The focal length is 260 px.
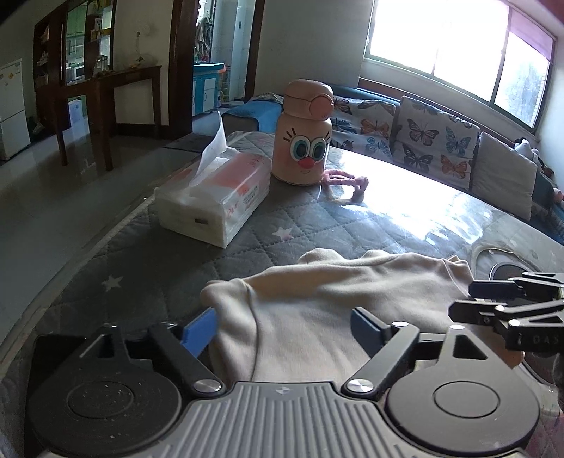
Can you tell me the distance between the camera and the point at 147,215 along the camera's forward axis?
0.293 metres

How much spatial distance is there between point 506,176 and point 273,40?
1.995 meters

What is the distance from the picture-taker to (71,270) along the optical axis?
0.697 feet

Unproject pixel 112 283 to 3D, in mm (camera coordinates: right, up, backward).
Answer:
(-165, -33, -212)

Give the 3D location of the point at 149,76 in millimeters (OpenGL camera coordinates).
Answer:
(-1206, 1539, -1732)

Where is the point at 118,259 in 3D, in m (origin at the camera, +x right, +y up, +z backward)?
(-0.173, -0.010, -0.235)

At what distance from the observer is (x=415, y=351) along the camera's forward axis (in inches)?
3.30

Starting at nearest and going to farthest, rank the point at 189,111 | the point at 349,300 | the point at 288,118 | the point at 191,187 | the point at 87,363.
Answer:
the point at 87,363 → the point at 349,300 → the point at 191,187 → the point at 288,118 → the point at 189,111

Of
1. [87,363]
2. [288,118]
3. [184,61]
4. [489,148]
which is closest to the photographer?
[87,363]

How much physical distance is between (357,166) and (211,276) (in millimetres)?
377

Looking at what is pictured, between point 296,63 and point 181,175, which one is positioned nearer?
point 181,175

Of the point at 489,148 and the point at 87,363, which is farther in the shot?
the point at 489,148

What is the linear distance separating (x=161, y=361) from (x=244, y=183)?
22.0 cm

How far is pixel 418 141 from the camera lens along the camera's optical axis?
148.0 centimetres

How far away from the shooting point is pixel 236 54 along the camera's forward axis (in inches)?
120.92

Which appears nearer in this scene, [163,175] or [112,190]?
[112,190]

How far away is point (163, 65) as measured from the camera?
175.7 centimetres

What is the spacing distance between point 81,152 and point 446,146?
327.4 cm

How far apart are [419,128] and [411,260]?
1632 millimetres

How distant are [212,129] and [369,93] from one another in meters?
1.707

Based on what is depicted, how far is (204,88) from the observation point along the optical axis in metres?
2.620

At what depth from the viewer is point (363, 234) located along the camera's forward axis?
1.056 ft

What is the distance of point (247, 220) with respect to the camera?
0.310 metres
